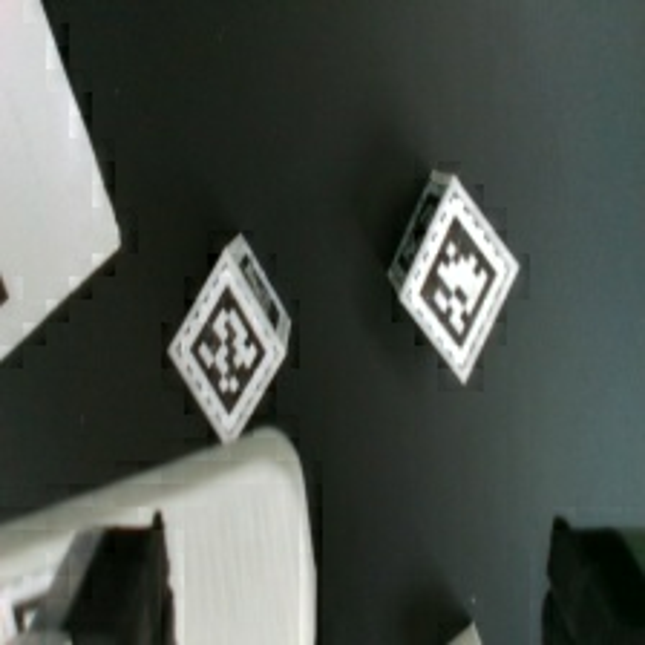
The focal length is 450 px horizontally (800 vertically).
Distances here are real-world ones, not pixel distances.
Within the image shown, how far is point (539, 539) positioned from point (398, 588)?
0.214 ft

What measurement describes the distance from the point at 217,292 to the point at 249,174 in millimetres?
38

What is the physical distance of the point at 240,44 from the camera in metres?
0.182

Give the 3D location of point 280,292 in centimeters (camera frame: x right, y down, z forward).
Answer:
(-2.0, -0.6, 19.4)

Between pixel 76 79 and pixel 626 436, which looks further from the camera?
pixel 626 436

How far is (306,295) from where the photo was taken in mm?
194

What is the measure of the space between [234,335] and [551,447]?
142 mm

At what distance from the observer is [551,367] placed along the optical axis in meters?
0.199

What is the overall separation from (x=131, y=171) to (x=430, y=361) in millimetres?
134

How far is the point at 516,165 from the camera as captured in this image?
189 millimetres

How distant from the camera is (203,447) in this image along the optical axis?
0.201 meters

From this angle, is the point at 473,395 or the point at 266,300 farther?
the point at 473,395

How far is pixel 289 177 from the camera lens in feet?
0.618

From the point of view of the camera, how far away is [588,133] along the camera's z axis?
188mm

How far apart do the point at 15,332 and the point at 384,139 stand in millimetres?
162

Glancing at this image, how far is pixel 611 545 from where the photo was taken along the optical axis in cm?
7.5

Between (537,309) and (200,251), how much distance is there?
0.144 m

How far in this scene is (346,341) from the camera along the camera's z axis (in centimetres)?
19.7

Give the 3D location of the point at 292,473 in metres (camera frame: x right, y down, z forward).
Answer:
(-0.009, 0.022, 0.111)

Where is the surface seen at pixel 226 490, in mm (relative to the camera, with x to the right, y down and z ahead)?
(-24, 23, 109)
